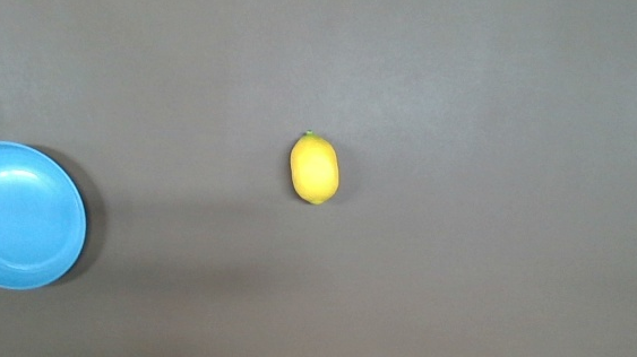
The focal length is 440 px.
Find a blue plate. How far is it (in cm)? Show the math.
Pixel: (14, 214)
Opposite edges: (14, 144), (14, 288)
Apparent size = 288 - 144 = 144 px
Real size ≈ 19.5 cm
Depth = focal length × real size / apparent size = 440 × 19.5 / 144 = 59.6 cm
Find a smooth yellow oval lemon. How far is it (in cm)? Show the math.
Pixel: (312, 159)
Opposite edges: (311, 131), (318, 203)
Apparent size = √((318 - 311)² + (203 - 131)²) = 72 px
Real size ≈ 9.0 cm
Depth = focal length × real size / apparent size = 440 × 9.0 / 72 = 55.0 cm
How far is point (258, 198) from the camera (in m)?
0.597
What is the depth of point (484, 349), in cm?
64.6
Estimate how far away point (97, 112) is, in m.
0.570
